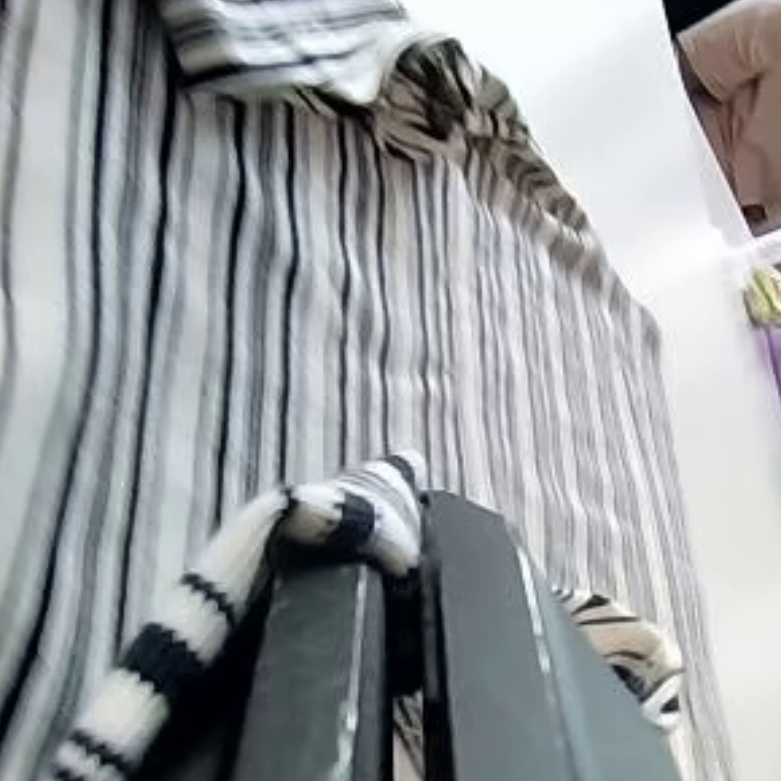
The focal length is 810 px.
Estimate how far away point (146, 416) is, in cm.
14.6
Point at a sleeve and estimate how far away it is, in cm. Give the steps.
Pixel: (733, 41)
Edge pixels: (729, 3), (767, 66)
Apparent size = √((767 - 729)² + (66 - 3)²) = 74 px
Actual size ≈ 13.7 cm
Depth = focal length × actual size / apparent size = 810 × 13.7 / 74 = 150.0 cm
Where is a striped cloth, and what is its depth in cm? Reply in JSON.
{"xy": [92, 216], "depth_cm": 14.7}
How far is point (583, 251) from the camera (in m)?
0.372
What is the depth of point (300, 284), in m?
0.193
